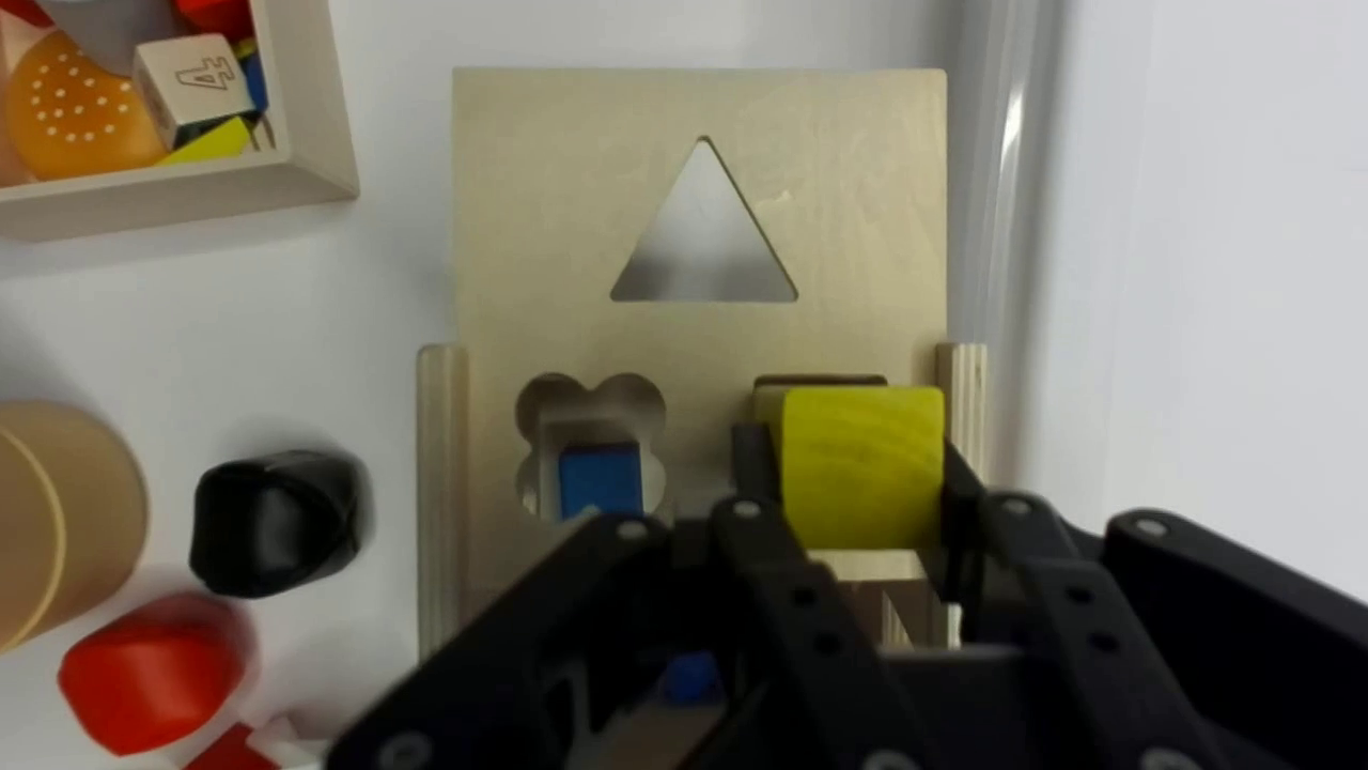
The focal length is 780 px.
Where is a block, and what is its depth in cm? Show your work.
Pixel: (861, 472)
Edges: (779, 467), (943, 467)
Size in the image = 943 - 779 = 164 px
Physical size ≈ 3.0 cm
Depth = focal length × physical size / size in the image = 780 × 3.0 / 164 = 14.3 cm
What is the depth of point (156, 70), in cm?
27.7
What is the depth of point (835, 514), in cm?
14.3
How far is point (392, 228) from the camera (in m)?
0.324
